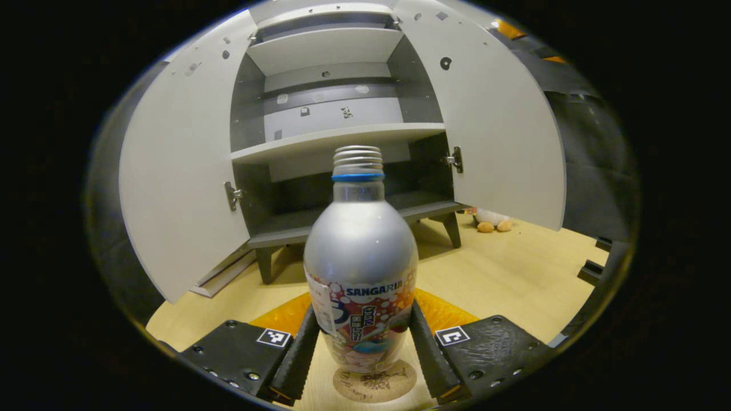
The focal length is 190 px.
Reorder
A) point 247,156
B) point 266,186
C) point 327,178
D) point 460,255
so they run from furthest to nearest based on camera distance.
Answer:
1. point 327,178
2. point 266,186
3. point 460,255
4. point 247,156

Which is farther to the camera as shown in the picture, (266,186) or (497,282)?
(266,186)

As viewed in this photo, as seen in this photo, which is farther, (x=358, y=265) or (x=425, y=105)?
(x=425, y=105)

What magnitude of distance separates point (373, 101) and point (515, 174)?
20.83 inches

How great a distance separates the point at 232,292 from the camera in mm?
292

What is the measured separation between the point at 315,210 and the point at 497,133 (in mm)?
443

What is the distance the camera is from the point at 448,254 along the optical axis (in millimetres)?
345

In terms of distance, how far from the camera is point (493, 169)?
21.9cm

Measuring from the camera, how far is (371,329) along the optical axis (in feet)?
0.253

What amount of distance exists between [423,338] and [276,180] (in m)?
0.536

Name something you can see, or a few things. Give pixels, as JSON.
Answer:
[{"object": "round coaster", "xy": [374, 383]}, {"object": "wooden table", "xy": [514, 274]}]

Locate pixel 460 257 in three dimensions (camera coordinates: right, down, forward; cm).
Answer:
(19.2, 11.2, 32.2)

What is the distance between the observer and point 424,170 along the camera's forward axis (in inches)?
17.97

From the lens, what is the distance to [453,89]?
0.242 meters

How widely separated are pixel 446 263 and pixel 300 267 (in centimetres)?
32.2

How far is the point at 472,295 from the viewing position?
21.6 cm

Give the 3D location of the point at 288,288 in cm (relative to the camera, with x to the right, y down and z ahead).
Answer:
(-15.4, 18.3, 31.4)

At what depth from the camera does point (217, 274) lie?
318 mm
